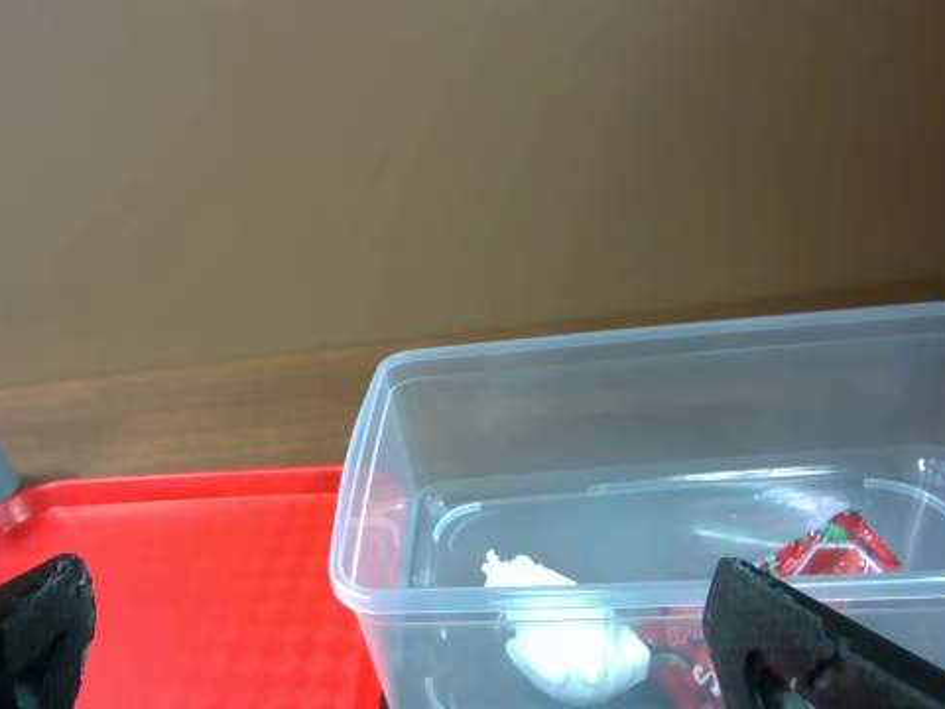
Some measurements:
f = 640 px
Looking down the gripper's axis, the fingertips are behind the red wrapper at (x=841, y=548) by 15.8 centimetres.
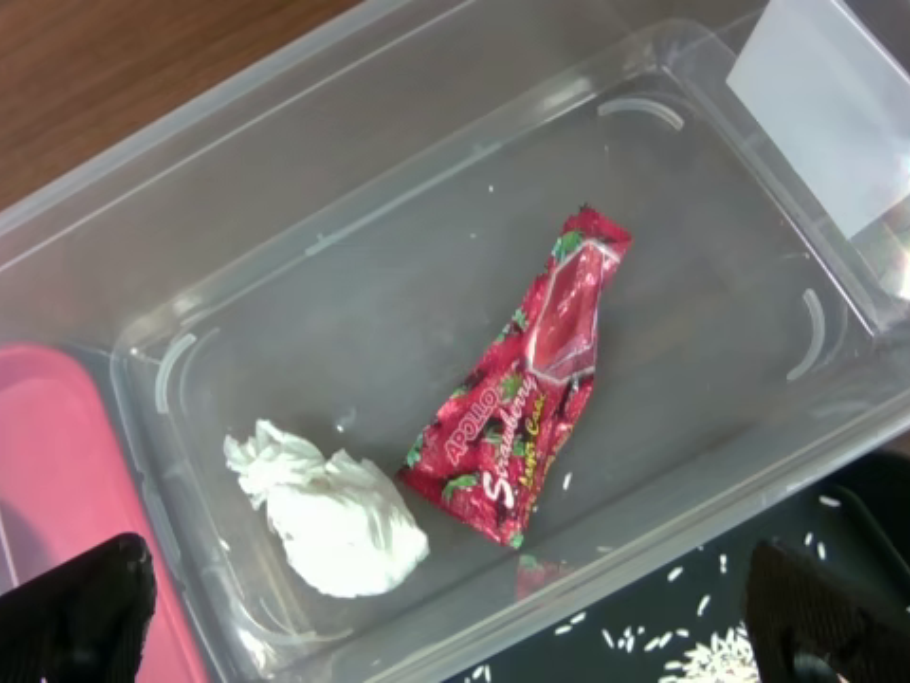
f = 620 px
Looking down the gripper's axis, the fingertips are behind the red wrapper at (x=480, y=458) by 12.9 centimetres.
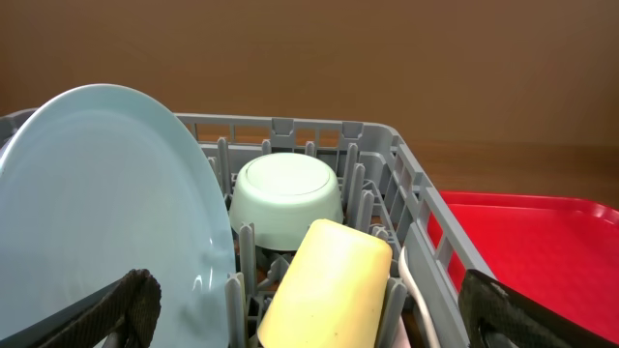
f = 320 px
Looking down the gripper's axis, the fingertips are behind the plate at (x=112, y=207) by 6.9 centimetres.
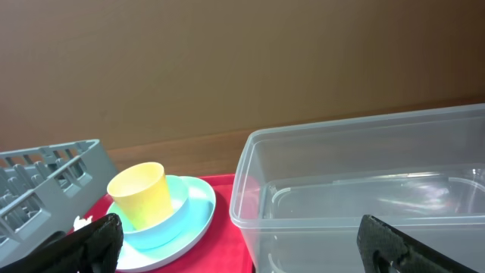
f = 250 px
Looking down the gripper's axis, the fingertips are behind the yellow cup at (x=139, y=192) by 16.9 centimetres.
